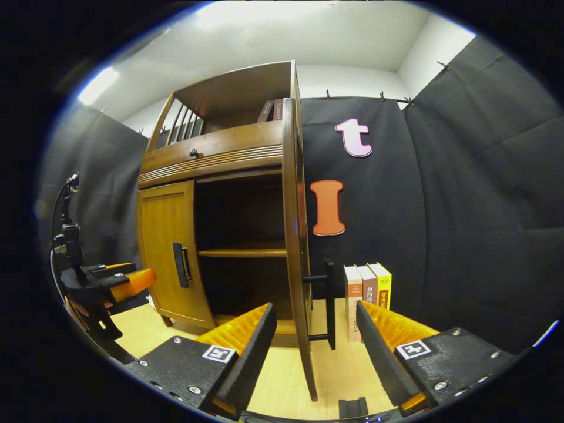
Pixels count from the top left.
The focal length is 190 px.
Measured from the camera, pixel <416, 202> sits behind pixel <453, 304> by 31.8 cm.
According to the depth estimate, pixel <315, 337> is 17.2 cm from the camera.
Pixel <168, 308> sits 51.7 cm from the camera.
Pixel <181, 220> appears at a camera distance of 51.6 cm.
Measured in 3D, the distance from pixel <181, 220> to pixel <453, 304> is 123.5 cm.
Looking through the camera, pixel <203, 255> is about 51.3 cm away.
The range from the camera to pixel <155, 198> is 54.1 cm.
